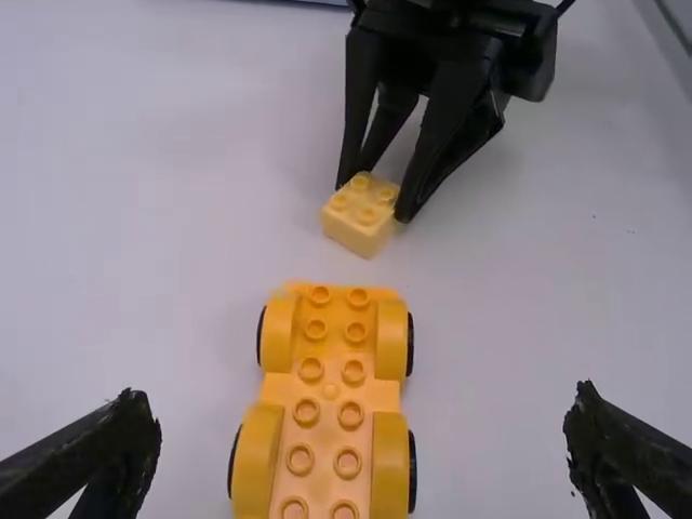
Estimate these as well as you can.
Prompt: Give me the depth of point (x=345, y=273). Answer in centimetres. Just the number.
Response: 21.2

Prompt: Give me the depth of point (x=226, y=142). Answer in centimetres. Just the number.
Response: 27.1

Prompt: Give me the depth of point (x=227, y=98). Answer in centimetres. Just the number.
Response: 30.0

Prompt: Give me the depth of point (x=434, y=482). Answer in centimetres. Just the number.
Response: 15.7

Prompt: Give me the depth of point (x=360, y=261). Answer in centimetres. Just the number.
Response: 21.7

